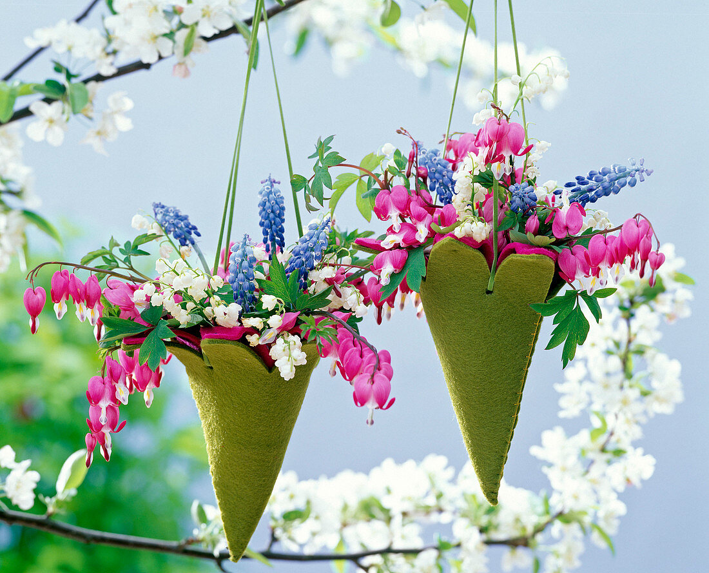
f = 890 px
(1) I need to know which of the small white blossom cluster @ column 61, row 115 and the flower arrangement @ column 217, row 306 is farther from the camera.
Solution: the small white blossom cluster
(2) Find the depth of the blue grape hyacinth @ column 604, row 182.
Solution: about 55.7 centimetres
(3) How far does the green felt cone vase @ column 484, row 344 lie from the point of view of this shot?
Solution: about 58.2 centimetres
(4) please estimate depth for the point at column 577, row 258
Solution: about 54.4 centimetres
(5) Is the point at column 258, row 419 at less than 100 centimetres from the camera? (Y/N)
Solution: Y
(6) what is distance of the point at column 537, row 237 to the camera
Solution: about 55.0 centimetres
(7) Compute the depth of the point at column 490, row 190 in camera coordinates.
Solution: about 56.5 centimetres
